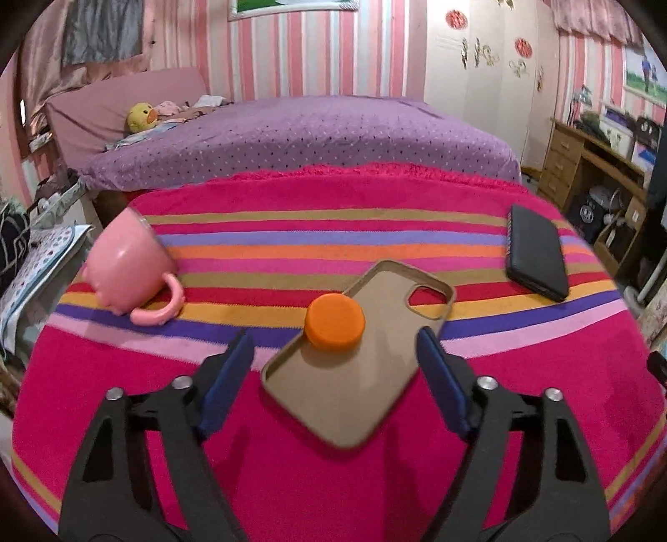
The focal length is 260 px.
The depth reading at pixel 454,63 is 151.7 centimetres.
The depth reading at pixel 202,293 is 19.5 centimetres.
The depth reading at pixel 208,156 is 80.9 centimetres.
